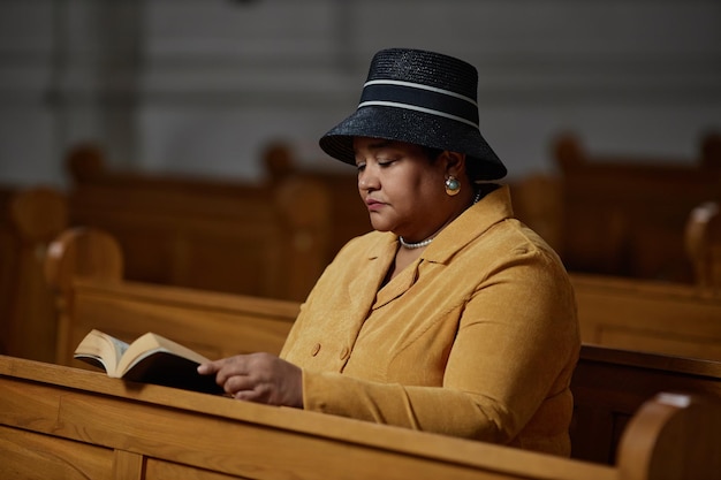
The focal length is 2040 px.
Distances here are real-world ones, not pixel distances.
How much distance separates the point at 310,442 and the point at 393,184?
893mm

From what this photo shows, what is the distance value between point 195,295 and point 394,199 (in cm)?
188

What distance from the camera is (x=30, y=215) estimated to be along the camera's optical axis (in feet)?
26.1

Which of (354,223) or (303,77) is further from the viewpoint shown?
(303,77)

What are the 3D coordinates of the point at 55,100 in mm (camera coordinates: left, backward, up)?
(2263, -15167, 1035)

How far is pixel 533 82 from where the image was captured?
15.0 meters

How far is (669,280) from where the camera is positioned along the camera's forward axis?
32.6 feet

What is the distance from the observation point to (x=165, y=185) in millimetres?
11400

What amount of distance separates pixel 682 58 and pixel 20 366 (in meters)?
10.6

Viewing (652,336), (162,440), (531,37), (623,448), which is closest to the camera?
(623,448)

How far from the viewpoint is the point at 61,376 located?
4.21m

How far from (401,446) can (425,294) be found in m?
0.91

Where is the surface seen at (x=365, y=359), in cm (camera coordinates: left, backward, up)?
(-1, -437, -26)

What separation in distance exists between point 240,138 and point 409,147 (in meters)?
11.6

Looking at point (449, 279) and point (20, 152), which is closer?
point (449, 279)

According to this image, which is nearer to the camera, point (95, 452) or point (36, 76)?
point (95, 452)

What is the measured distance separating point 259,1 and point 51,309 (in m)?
8.21

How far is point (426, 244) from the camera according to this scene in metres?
4.60

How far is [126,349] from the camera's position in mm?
4310

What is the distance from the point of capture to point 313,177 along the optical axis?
12223mm

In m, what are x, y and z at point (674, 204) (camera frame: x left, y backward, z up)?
(-1.62, -10.55, 0.18)

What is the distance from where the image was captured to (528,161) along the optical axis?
15.1 meters

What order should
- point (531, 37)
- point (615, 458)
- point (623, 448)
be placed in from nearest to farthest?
point (623, 448), point (615, 458), point (531, 37)
